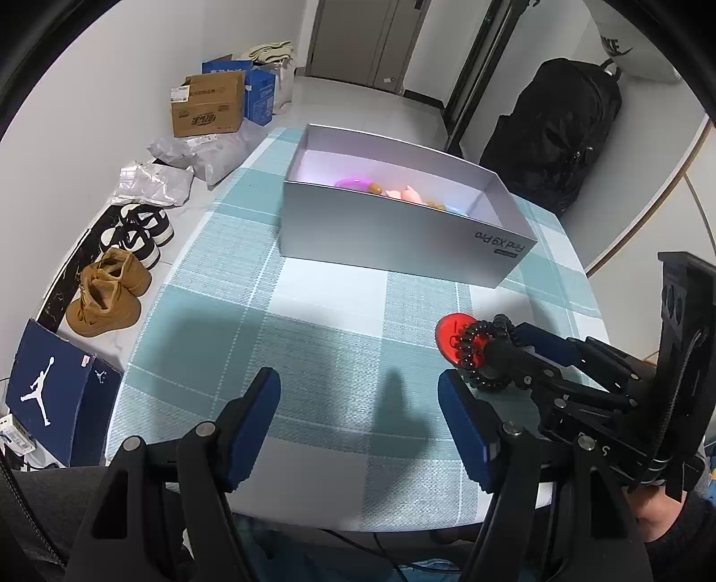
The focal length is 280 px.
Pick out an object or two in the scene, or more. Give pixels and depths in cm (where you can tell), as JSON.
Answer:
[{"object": "checked counter", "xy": [313, 340], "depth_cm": 16.0}, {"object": "black bead bracelet", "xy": [481, 354]}]

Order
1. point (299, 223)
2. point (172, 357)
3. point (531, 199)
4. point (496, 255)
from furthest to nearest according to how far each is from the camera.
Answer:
point (531, 199) → point (496, 255) → point (299, 223) → point (172, 357)

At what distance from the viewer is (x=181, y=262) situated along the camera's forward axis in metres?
0.16

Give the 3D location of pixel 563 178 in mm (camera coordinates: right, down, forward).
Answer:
(398, -245, 382)

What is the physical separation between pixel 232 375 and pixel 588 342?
0.25 metres

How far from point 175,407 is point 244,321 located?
6.7cm

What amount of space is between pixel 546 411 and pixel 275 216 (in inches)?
8.80

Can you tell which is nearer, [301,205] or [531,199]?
[301,205]

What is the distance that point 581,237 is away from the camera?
413mm

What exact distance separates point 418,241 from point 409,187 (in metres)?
0.09

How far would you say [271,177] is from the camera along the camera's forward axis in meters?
0.23

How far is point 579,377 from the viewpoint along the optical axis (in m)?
0.19

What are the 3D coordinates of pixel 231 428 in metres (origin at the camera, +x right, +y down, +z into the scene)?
(-0.039, 0.038, 0.072)

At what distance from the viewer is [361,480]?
0.12 m

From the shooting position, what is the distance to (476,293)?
211 millimetres

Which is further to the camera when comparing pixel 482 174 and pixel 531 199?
pixel 531 199

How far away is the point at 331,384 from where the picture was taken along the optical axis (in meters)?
0.15

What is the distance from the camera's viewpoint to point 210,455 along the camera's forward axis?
0.201 ft
